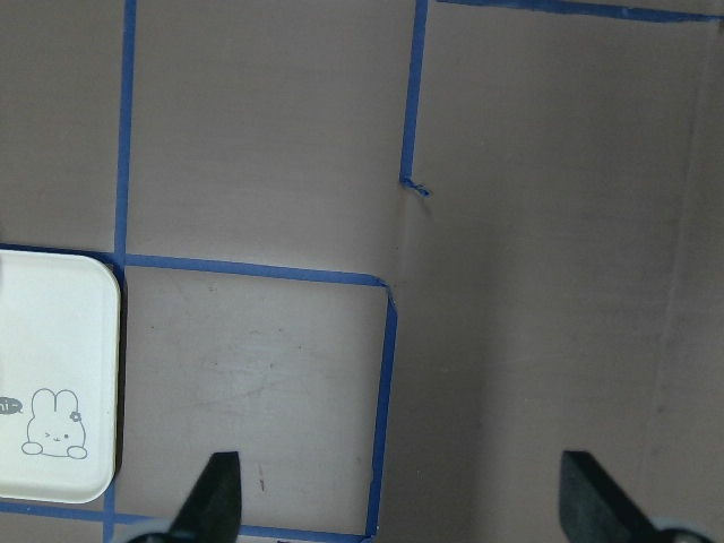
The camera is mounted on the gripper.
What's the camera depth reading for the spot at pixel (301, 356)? 46.4 centimeters, roughly.
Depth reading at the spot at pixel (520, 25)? Maybe 43.5 centimeters.
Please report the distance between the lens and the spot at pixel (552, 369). That's 46.3 centimeters.
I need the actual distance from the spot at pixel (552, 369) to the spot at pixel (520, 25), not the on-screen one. It's about 29.4 centimeters.
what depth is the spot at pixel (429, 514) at 47.8 centimeters from the camera.
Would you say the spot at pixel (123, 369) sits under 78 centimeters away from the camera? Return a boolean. True
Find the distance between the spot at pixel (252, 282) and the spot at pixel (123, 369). 14.0 centimeters or so.
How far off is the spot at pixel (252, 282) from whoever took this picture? Estimated at 45.8 centimeters.
